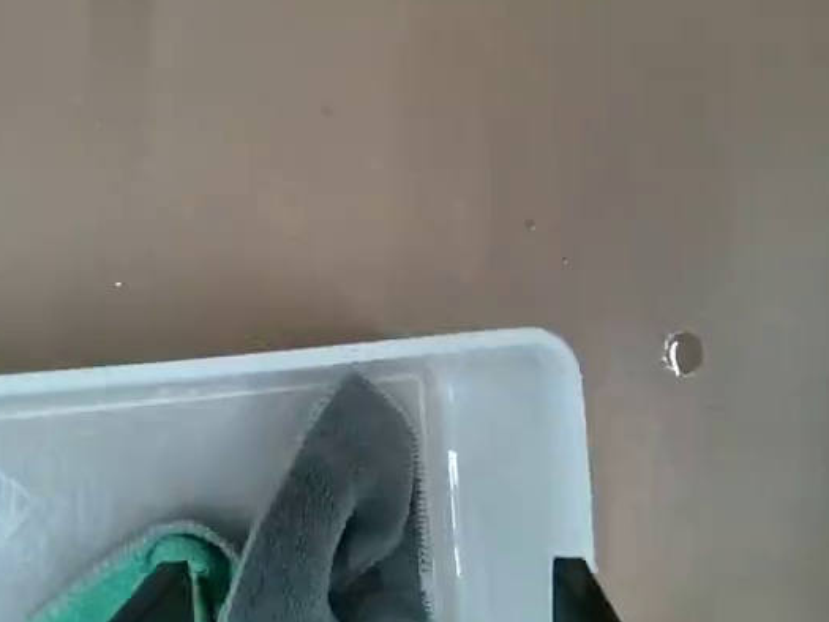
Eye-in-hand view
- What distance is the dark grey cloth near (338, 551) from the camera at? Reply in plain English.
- Its depth is about 0.212 meters.
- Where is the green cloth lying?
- In the white tray
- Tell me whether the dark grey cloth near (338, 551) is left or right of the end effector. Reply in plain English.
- Left, I think.
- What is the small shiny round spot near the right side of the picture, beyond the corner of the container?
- It looks like a drop of clear liquid on the brown surface.
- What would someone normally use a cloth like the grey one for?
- It is normally used for wiping and cleaning surfaces.
